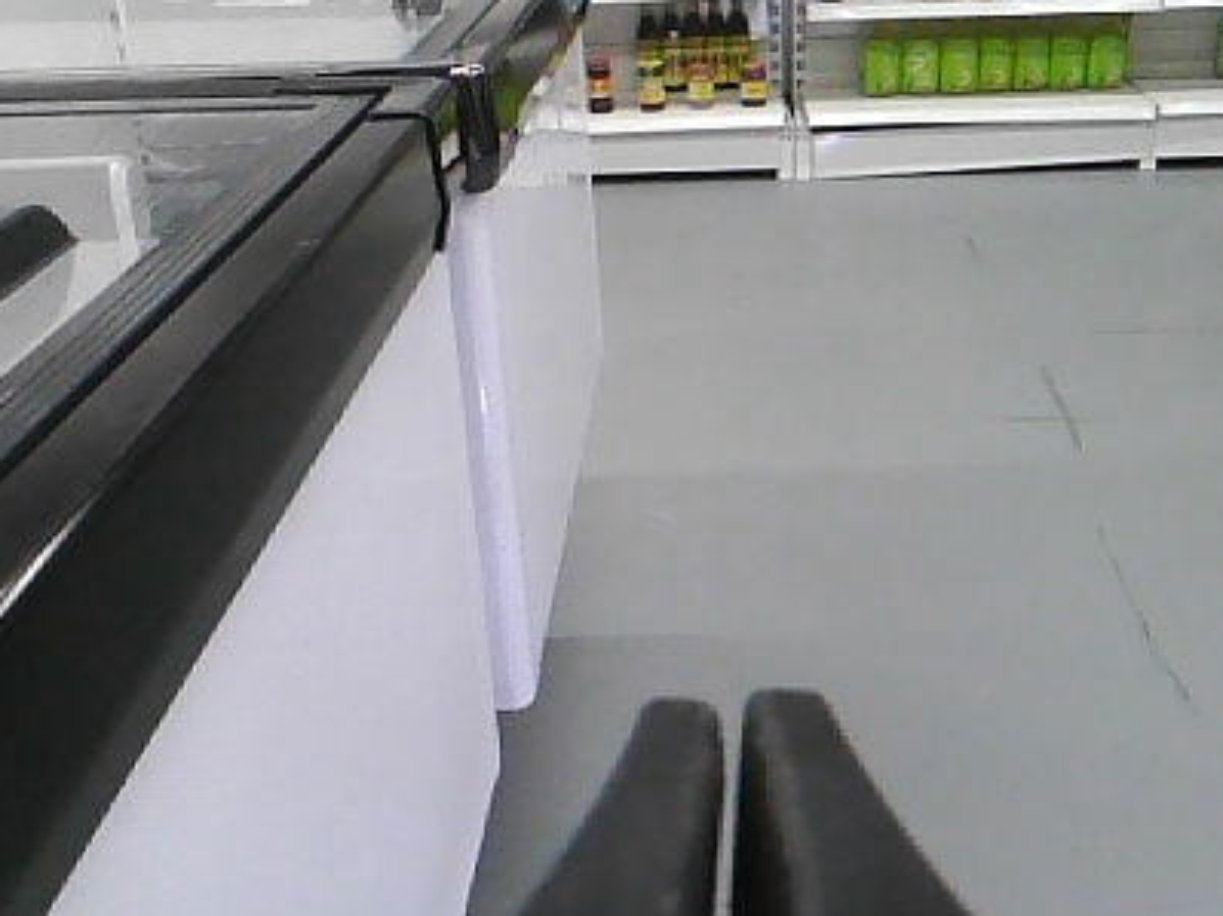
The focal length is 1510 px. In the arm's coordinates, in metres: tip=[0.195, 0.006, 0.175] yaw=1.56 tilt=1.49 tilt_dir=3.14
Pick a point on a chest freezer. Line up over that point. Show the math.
Chest freezer: pixel (136, 454)
Where the gripper would land: below the picture
Error right in the picture ≈ -0.172 m
Error up in the picture ≈ 0.301 m
Picture right, in the arm's axes = (cos(yaw), sin(yaw)) = (cos(1.56), sin(1.56)) = (0.011, 1.000)
Picture up, in the arm's axes = (-sin(yaw), cos(yaw)) = (-1.000, 0.011)
Move = error right × picture right + error up × picture up = -0.172 × (0.011, 1.000) + 0.301 × (-1.000, 0.011) = (-0.303, -0.169) m
New position = tip + move = (0.195, 0.006) + (-0.303, -0.169) = (-0.108, -0.163) m
Distance to move = √((-0.303)² + (-0.169)²) = 0.347 m
Lined up before moving (within 0.02 m)? 0.347 ≥ 0.02, so no
